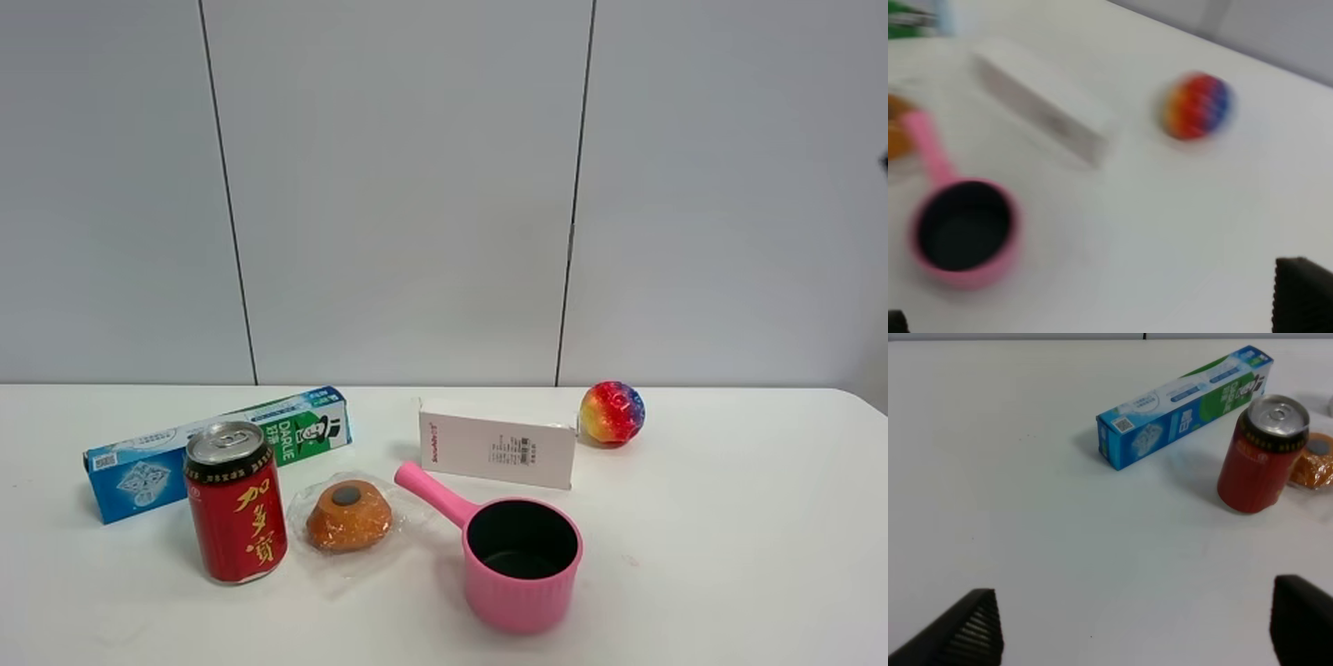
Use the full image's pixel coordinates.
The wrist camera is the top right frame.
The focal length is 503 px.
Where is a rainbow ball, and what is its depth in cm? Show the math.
Position in the image: (1197, 103)
Edge pixels: (1185, 139), (1207, 74)
Size in pixels = sqrt((1207 - 1185)^2 + (139 - 74)^2) = 69 px
True size ≈ 6.4 cm
Distance from the camera = focal length * true size / size in pixels = 503 * 6.4 / 69 = 46.7 cm
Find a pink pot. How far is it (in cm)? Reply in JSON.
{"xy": [965, 231], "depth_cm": 43.1}
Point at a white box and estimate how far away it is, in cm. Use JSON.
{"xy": [1042, 109], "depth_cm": 45.9}
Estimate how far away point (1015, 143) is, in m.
0.49
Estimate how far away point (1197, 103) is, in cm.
46.5
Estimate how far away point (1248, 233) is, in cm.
46.5
